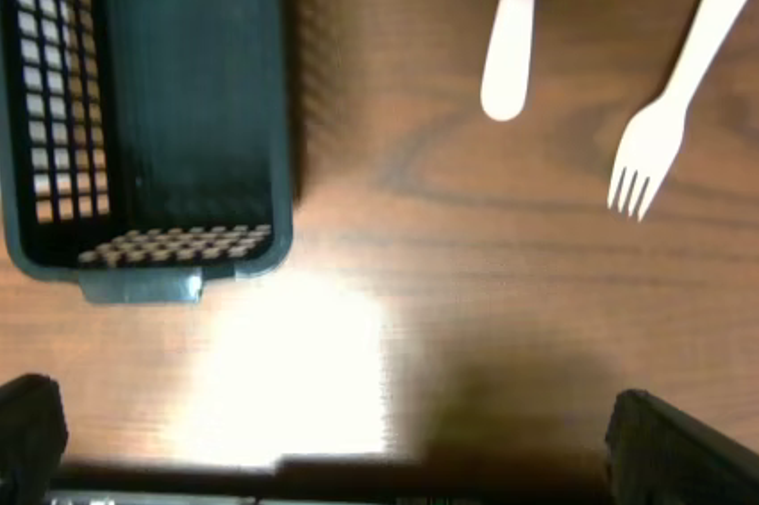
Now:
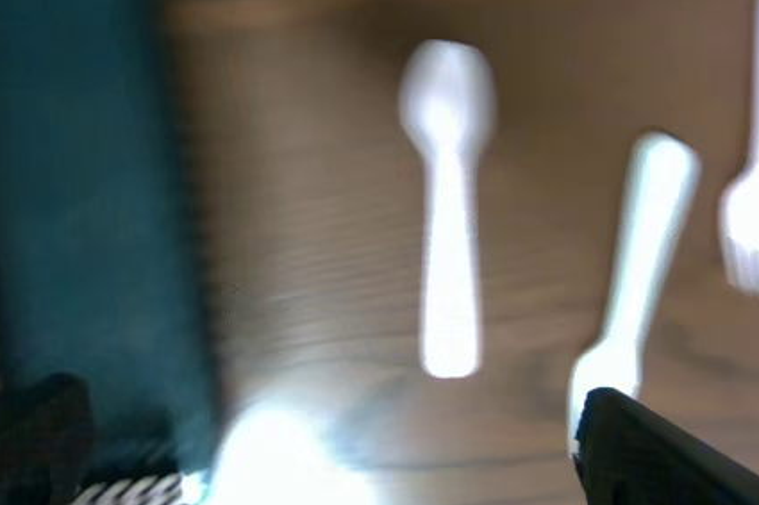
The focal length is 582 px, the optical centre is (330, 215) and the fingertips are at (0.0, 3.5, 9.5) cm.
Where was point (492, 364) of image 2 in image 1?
[545, 112]
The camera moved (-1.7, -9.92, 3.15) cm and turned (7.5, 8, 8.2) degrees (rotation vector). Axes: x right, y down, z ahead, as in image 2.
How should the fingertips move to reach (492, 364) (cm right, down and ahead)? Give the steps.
In image 1: (545, 112)
Lens distortion: small
Corrected for the turn = (545, 112) rotated by (-7.5, -8, -8.2) degrees = (444, 169)
Shift in y = 169 - 364 = -195 px
Pixels from centre = 169 - 215 = -46 px
Depth = (focal length × move down - pixels from centre × move ahead) / shift = (582 × (-9.92) - (-46) × 3.15) / (-195) = (-5773.44 - (-144.9)) / (-195) = -5628.54 / (-195) = 28.9 cm
Right of the camera = (x - centre x) × depth / focal length = (492 - 330) × 28.9 / 582 = 8.0 cm
Down from the camera = (y - centre y) × depth / focal length = (364 - 215) × 28.9 / 582 = 7.4 cm
Offset = (right, down, depth) - fingertips = (8.0, 7.4, 28.9) - (0.0, 3.5, 9.5) = (8.0, 3.9, 19.4) cm
Between the fingers? no
